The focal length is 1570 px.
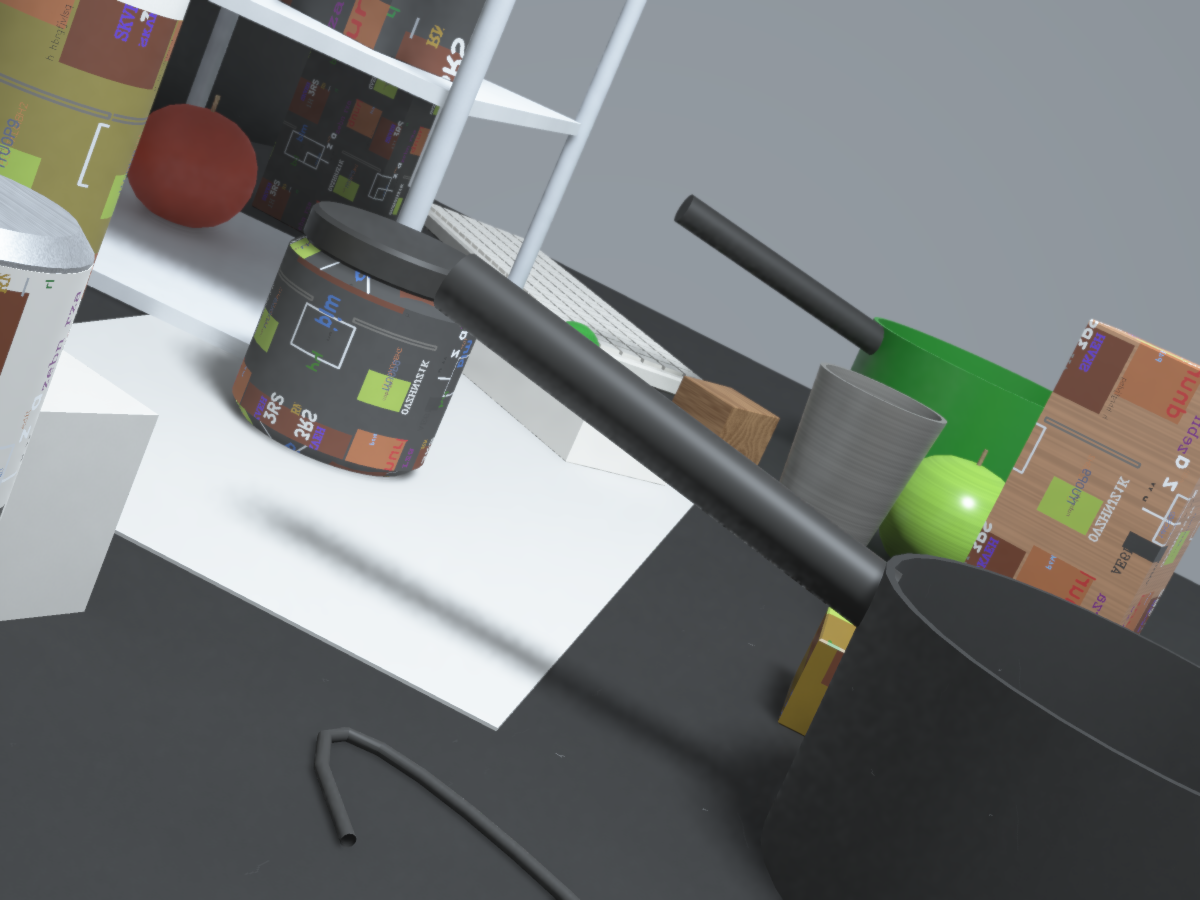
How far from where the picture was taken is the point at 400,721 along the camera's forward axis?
465mm

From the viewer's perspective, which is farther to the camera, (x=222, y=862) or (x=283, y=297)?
(x=283, y=297)

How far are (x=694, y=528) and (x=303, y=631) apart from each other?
0.36 meters

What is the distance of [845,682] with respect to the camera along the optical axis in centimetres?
47.1

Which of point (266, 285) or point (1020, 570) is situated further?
point (266, 285)

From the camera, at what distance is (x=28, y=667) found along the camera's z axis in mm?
404

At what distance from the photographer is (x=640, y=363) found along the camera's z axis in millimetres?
1158

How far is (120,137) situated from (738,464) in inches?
9.83

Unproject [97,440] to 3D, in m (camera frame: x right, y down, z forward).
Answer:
(-0.134, -0.003, 0.417)

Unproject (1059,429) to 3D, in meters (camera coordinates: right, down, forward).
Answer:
(0.193, -0.009, 0.660)

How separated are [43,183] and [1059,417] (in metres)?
0.41

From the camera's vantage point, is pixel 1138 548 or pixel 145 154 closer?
pixel 1138 548

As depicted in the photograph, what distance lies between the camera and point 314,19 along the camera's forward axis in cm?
81.5

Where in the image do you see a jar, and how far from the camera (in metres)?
(355, 344), 0.642 metres

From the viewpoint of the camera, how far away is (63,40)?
0.52 m

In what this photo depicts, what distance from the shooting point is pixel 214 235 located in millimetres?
964

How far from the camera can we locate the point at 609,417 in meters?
0.50

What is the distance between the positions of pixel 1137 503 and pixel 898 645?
0.797 ft
